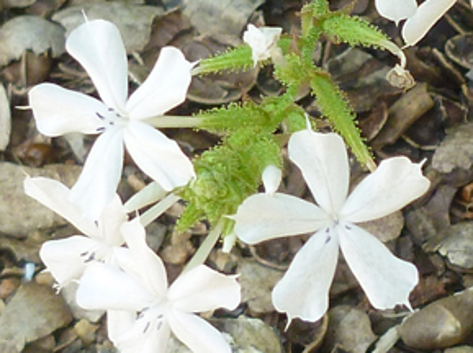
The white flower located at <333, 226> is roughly 2.7 centimeters across.
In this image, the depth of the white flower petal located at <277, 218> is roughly 16.7 centimeters.
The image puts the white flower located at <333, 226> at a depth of 17.3 centimeters.
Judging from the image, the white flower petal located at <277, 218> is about 1.3 centimeters long.
